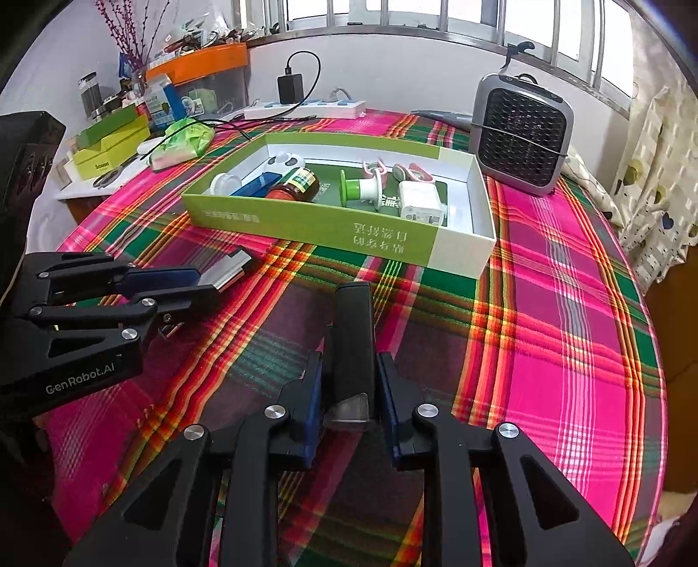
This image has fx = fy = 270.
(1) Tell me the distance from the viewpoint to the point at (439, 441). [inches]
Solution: That's 2.5 inches.
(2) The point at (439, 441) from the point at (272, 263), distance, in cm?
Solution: About 15.1 centimeters apart.
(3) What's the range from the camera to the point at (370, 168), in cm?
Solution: Somewhere near 23.3 centimeters.
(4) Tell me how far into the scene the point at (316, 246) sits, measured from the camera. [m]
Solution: The point at (316, 246) sits about 0.187 meters away.
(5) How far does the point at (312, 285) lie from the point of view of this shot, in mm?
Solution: It's 165 millimeters away.
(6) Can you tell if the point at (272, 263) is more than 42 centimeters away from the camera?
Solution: no
